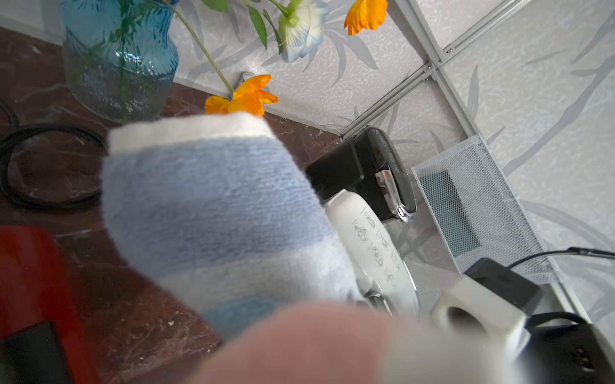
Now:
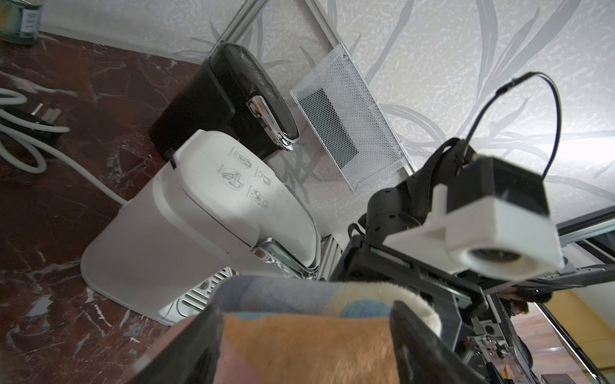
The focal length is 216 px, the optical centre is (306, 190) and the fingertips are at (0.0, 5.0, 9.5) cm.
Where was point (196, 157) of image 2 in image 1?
[340, 209]
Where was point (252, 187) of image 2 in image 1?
[373, 244]
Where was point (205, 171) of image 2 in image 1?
[344, 221]
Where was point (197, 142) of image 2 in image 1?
[342, 198]
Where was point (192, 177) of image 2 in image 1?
[336, 223]
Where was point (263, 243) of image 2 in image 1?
[372, 295]
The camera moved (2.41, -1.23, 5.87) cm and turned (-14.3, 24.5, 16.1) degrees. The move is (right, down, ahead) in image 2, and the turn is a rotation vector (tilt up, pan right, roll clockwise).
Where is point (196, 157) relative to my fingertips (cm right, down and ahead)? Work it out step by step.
In image 1: (340, 209)
Lens distortion: small
Corrected for the turn = (340, 209) rotated by (14.3, -24.5, -16.1) degrees = (243, 157)
Parallax in x = 243 - 196 = 47 px
Pixels from centre = 243 - 306 = -63 px
Depth = (focal length * move right - pixels from centre * move ahead) / parallax = (216 * 2.41 - (-63) * 5.87) / 47 = (520.56 - (-369.81)) / 47 = 890.37 / 47 = 18.9 cm
Right of the camera ≈ -9.5 cm
Down from the camera ≈ -2.7 cm
Offset = (right, down, depth) - fingertips = (-9.5, -2.7, 18.9) - (0.0, 5.0, 9.5) = (-9.5, -7.7, 9.4) cm
Between the fingers? no
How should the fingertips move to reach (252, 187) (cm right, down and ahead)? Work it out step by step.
In image 1: (373, 244)
Lens distortion: small
Corrected for the turn = (373, 244) rotated by (14.3, -24.5, -16.1) degrees = (283, 181)
Parallax in x = 283 - 252 = 31 px
Pixels from centre = 283 - 306 = -23 px
Depth = (focal length * move right - pixels from centre * move ahead) / parallax = (216 * 2.41 - (-23) * 5.87) / 31 = (520.56 - (-135.01)) / 31 = 655.57 / 31 = 21.1 cm
Right of the camera = (x - centre x) * depth / focal length = (252 - 306) * 21.1 / 216 = -5.3 cm
Down from the camera = (y - centre y) * depth / focal length = (187 - 190) * 21.1 / 216 = -0.3 cm
Offset = (right, down, depth) - fingertips = (-5.3, -0.3, 21.1) - (0.0, 5.0, 9.5) = (-5.3, -5.3, 11.6) cm
Between the fingers? no
